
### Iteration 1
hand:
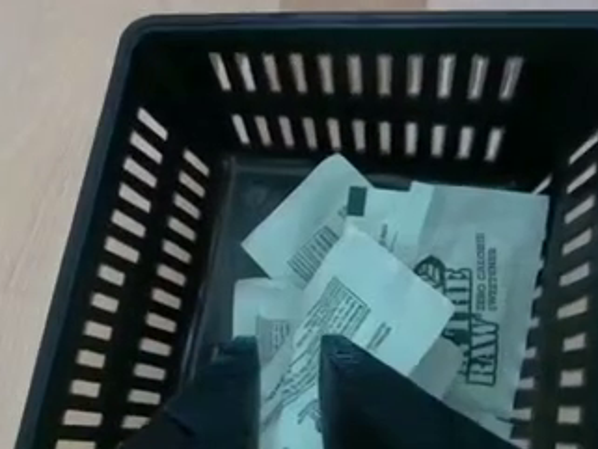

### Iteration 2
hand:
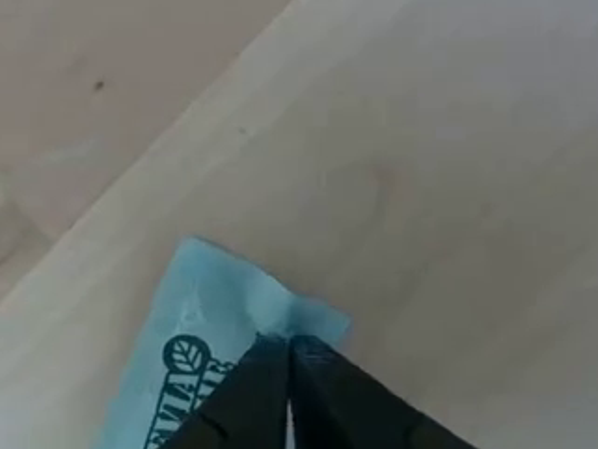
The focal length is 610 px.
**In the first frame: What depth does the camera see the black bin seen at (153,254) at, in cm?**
16.0

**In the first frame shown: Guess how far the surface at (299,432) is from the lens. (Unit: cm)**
14.8

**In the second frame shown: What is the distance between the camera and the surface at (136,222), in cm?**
9.7

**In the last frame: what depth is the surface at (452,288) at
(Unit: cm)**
9.4

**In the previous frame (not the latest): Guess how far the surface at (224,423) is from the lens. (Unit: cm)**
6.9

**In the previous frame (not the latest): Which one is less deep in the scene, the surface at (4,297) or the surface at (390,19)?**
surface at (390,19)

